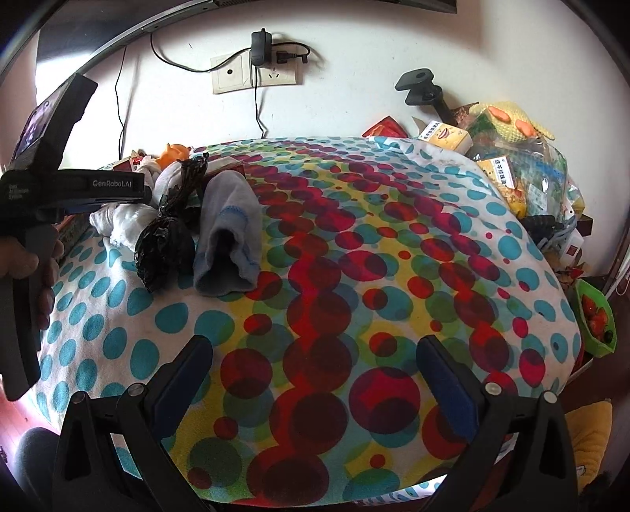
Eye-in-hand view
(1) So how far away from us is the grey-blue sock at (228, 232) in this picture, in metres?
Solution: 0.126 m.
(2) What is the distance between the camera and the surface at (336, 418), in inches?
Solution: Around 3.7 in.
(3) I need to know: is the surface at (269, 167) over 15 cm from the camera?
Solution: yep
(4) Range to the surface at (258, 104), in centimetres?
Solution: I'd say 40.6 cm.
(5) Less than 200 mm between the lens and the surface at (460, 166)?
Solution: nope
